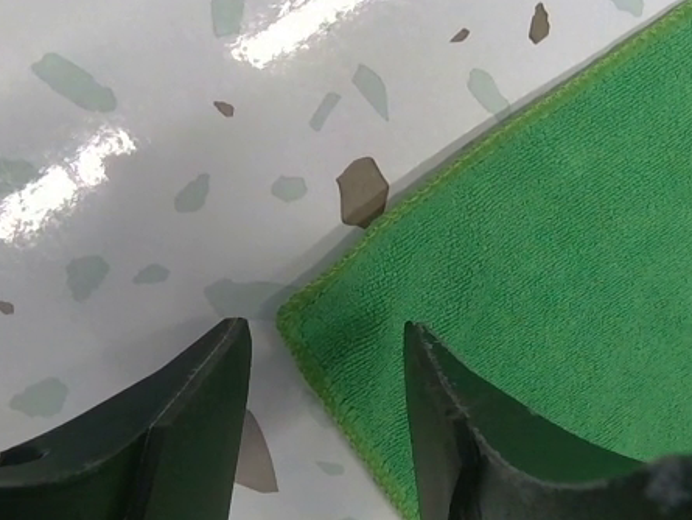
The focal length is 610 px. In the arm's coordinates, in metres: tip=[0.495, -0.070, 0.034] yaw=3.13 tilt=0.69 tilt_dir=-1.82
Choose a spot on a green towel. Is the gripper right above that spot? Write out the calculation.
Green towel: at (630, 257)
Spot straight below the gripper: (314, 311)
Gap right in the picture ≈ 0.098 m
Gap up in the picture ≈ 0.010 m
Picture right, in the arm's axes = (cos(yaw), sin(yaw)) = (cos(3.13), sin(3.13)) = (-1.000, 0.012)
Picture up, in the arm's axes = (-sin(yaw), cos(yaw)) = (-0.012, -1.000)
Move = gap right · picture right + gap up · picture up = 0.098 · (-1.000, 0.012) + 0.010 · (-0.012, -1.000) = (-0.098, -0.009) m
Target = tip + move = (0.495, -0.070) + (-0.098, -0.009) = (0.397, -0.079) m
Distance to move = √((-0.098)² + (-0.009)²) = 0.098 m
Lined up (within 0.02 m)? 0.098 ≥ 0.02, so no
